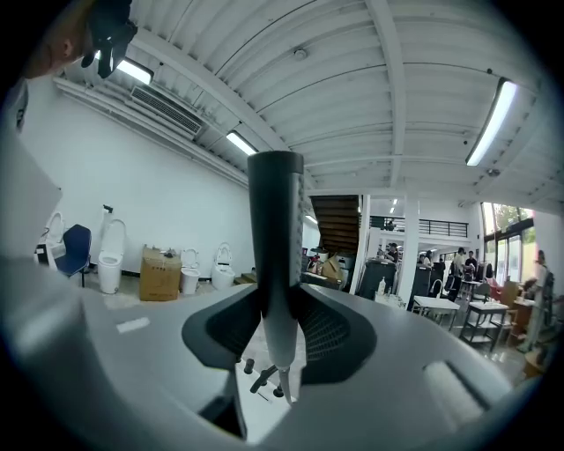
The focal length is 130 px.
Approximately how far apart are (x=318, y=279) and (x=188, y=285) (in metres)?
2.315

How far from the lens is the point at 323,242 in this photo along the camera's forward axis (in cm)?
475.3

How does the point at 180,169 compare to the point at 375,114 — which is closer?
the point at 375,114

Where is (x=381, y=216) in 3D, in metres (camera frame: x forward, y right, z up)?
(7.022, 6.171, 0.329)

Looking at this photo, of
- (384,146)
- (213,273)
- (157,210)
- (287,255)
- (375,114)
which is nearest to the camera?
(287,255)

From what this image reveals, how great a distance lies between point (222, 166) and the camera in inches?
99.83

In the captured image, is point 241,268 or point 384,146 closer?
point 384,146

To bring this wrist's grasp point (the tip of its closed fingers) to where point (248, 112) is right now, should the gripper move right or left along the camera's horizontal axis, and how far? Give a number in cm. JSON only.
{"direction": "left", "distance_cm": 40.9}

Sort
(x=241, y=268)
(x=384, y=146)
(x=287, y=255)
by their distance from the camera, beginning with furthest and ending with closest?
1. (x=241, y=268)
2. (x=384, y=146)
3. (x=287, y=255)

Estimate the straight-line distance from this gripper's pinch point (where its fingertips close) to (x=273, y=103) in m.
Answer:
1.971

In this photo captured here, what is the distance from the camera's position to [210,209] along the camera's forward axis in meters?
2.813

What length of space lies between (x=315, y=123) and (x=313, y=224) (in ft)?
16.225

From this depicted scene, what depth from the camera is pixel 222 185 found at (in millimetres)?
3007

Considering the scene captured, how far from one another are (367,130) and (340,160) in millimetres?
583

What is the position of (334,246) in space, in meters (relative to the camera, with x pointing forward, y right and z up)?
(4.546, 1.940, -0.887)

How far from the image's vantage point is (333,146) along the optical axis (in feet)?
6.181

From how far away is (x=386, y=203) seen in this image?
5613mm

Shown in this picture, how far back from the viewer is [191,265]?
91.62 inches

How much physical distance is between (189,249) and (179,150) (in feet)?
6.433

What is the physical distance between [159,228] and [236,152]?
7.119 ft

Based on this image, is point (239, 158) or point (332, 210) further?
point (332, 210)

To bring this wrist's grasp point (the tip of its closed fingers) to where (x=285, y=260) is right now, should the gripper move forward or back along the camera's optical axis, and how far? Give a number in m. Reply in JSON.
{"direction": "back", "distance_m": 0.023}

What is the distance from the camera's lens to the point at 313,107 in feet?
4.253

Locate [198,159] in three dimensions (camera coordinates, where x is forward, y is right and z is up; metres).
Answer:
(2.357, -1.692, 1.280)

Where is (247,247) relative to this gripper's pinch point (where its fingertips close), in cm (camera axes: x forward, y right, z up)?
(364.1, -95.9, -71.2)

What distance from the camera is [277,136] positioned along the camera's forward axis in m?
1.911

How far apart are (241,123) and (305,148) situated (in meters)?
1.123
